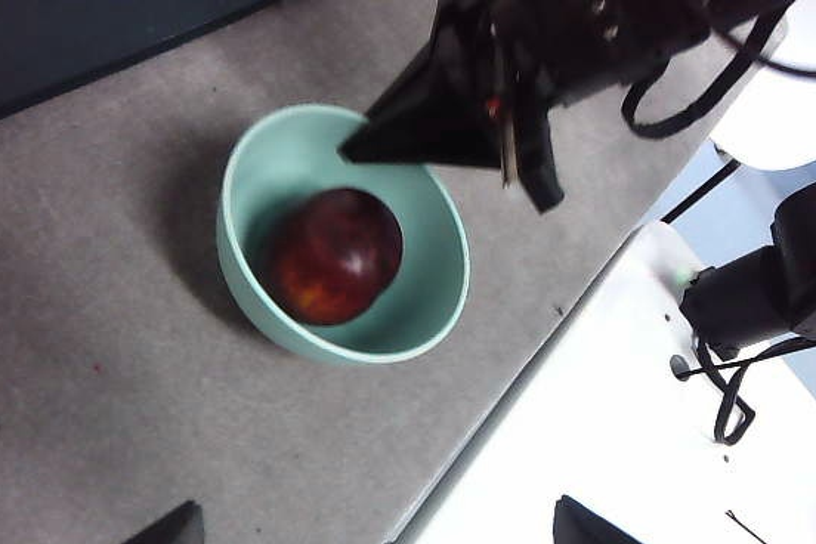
Prompt: To come in line with the gripper, should the red apple be moved right or left in this photo?
Response: Right.

Prompt: Is the end effector offset to the right relative to the teal bowl at (286, 161)?
Response: Yes.

Prompt: would the gripper's fingertips end up short of the red apple after going 10 centimetres forward?
Response: Yes.

